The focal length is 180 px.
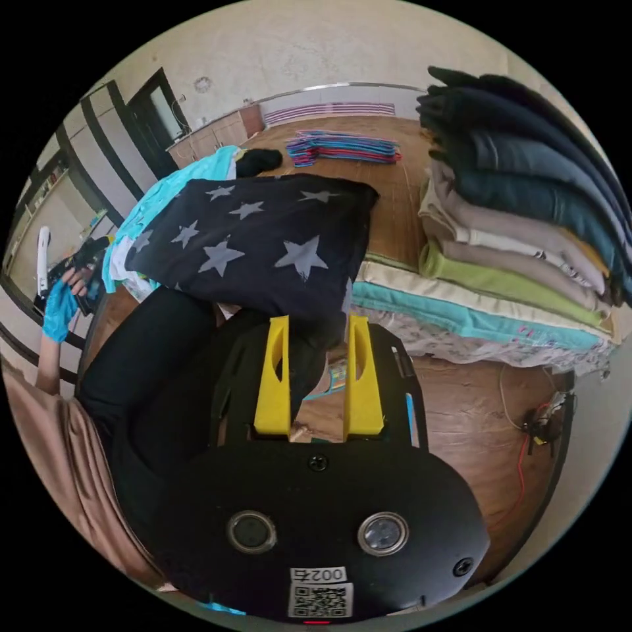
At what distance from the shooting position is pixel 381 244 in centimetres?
30.5

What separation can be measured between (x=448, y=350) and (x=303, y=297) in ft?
1.382

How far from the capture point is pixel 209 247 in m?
0.313

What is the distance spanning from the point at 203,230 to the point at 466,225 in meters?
0.510

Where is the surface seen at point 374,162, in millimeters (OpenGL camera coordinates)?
(193, 542, -481)

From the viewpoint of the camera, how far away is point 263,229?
30.4 cm

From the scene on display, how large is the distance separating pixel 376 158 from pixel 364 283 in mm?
527

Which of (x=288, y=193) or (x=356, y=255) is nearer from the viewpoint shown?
(x=356, y=255)

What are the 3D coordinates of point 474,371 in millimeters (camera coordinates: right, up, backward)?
(763, -252, -688)

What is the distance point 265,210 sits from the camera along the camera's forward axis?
345 millimetres

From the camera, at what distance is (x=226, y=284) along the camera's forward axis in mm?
264

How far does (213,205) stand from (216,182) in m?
0.161

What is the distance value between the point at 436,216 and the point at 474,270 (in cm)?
11.3

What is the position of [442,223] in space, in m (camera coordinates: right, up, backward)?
(0.203, 0.157, -0.236)

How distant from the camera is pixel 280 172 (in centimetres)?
52.2

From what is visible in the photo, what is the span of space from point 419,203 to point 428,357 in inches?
26.35

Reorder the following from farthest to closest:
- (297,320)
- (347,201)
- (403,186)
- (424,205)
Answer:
(403,186) → (347,201) → (424,205) → (297,320)

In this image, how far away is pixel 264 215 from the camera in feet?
1.085

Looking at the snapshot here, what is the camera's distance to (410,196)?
1.202 ft

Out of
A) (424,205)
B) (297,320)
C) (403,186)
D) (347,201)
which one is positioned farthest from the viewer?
(403,186)

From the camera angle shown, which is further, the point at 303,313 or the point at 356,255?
the point at 356,255

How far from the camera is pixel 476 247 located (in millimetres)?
194

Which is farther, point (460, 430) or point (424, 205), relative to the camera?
point (460, 430)
